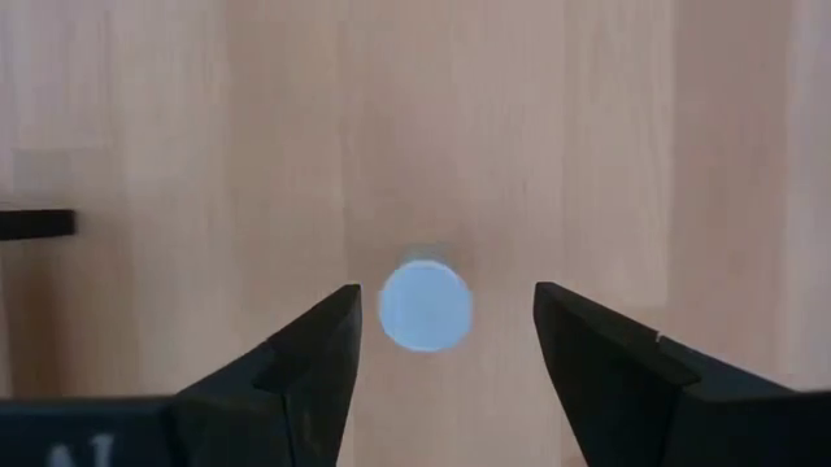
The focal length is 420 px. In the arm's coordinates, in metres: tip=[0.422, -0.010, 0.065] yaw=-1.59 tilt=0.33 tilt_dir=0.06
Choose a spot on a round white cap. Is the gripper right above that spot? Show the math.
Round white cap: at (425, 308)
Spot straight below the gripper: (453, 294)
Error right in the picture ≈ -0.008 m
Error up in the picture ≈ -0.003 m
Picture right, in the arm's axes = (cos(yaw), sin(yaw)) = (cos(-1.59), sin(-1.59)) = (-0.019, -1.000)
Picture up, in the arm's axes = (-sin(yaw), cos(yaw)) = (1.000, -0.019)
Move = error right × picture right + error up × picture up = -0.008 × (-0.019, -1.000) + (-0.003) × (1.000, -0.019) = (-0.003, 0.008) m
Target = tip + move = (0.422, -0.010) + (-0.003, 0.008) = (0.419, -0.002) m
Length of the move = √((-0.003)² + 0.008²) = 0.009 m
Lined up (within 0.02 m)? 0.009 < 0.02, so yes
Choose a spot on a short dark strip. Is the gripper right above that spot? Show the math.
Short dark strip: at (37, 223)
Spot straight below the gripper: (453, 294)
Error right in the picture ≈ -0.162 m
Error up in the picture ≈ 0.019 m
Picture right, in the arm's axes = (cos(yaw), sin(yaw)) = (cos(-1.59), sin(-1.59)) = (-0.019, -1.000)
Picture up, in the arm's axes = (-sin(yaw), cos(yaw)) = (1.000, -0.019)
Move = error right × picture right + error up × picture up = -0.162 × (-0.019, -1.000) + 0.019 × (1.000, -0.019) = (0.022, 0.162) m
Target = tip + move = (0.422, -0.010) + (0.022, 0.162) = (0.444, 0.152) m
Length of the move = √(0.022² + 0.162²) = 0.163 m
Lined up (within 0.02 m)? 0.163 ≥ 0.02, so no
